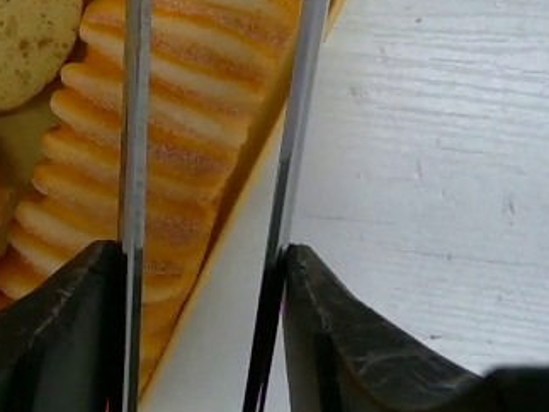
depth of the spot at pixel (342, 174) (cm): 23
distance camera to the spot at pixel (192, 217) (cm): 20
camera-to-spot at pixel (485, 51) distance (cm): 22
distance from camera to the spot at pixel (407, 74) (cm): 23
estimated 3D distance, the spot at pixel (43, 77) to the spot at pixel (228, 411) (cm): 14
